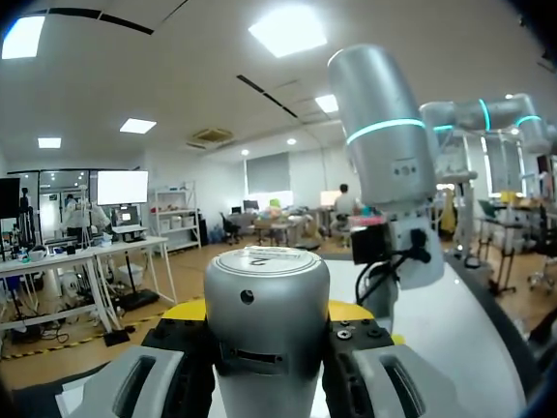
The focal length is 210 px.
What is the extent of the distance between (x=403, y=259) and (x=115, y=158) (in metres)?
6.22

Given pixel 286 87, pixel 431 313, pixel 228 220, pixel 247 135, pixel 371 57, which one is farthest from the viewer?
pixel 228 220

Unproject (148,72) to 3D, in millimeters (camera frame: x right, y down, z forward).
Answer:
(-1509, -1633, 1642)

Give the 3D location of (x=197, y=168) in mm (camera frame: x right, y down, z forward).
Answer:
(-2244, -1130, 5338)

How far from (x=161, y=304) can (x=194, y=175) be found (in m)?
4.10

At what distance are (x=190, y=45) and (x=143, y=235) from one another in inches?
80.91

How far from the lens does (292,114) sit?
3555 millimetres

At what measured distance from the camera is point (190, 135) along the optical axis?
4.01 meters

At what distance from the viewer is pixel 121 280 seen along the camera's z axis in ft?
6.92

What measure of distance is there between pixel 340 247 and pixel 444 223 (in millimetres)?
2455

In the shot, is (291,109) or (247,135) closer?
(291,109)

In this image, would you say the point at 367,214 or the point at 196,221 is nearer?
the point at 367,214

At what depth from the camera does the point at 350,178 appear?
506.8cm

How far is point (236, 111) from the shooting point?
3.26 m

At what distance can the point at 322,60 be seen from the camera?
6.380ft

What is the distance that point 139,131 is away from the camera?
305.2 cm

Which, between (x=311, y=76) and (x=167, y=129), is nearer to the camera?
(x=311, y=76)

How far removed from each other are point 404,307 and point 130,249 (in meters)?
1.87

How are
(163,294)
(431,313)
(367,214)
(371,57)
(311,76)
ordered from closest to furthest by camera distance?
(371,57), (431,313), (367,214), (163,294), (311,76)

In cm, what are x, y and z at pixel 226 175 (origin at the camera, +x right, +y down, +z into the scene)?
(-159.2, -103.6, 614.0)

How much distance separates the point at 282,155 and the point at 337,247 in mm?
2961

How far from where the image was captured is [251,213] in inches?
231.42

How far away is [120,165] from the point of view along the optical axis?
171.95 inches
